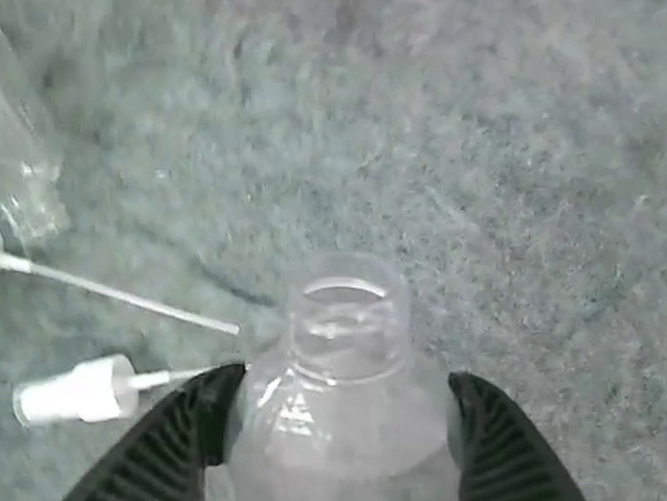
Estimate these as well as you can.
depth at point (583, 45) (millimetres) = 253
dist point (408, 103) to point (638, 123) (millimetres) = 91
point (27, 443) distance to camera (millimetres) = 254
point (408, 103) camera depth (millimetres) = 253
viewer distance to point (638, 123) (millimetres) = 253
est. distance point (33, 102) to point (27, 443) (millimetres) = 135
